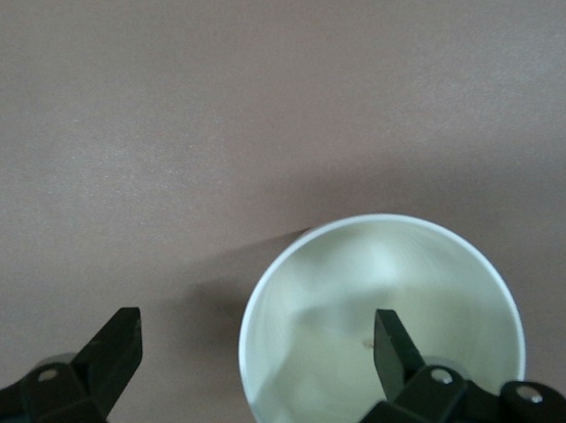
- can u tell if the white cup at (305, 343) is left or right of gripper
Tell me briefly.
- Right, no doubt.
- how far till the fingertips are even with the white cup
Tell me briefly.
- Estimated 1.6 centimeters.
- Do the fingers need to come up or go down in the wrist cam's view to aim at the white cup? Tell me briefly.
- Looks like down.
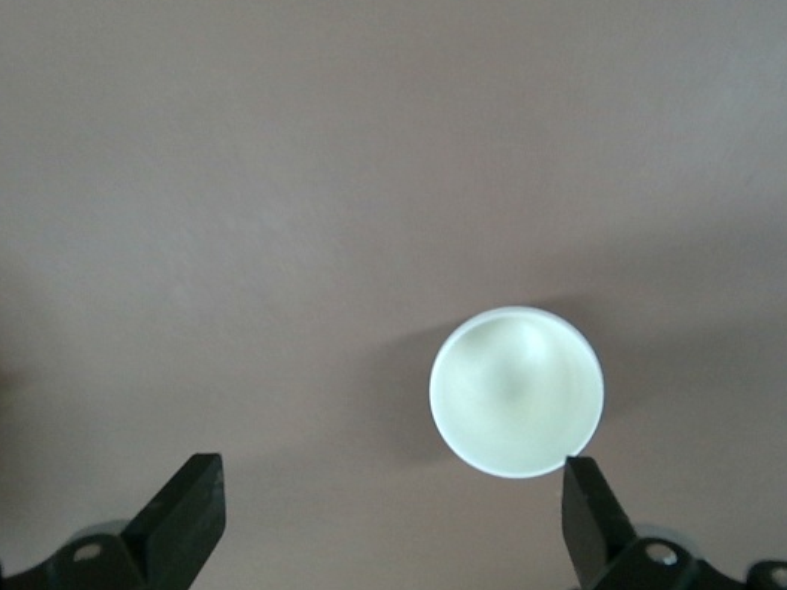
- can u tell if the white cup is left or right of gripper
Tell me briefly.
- Right, no doubt.
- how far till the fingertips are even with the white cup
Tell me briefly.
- Estimated 16.9 centimeters.
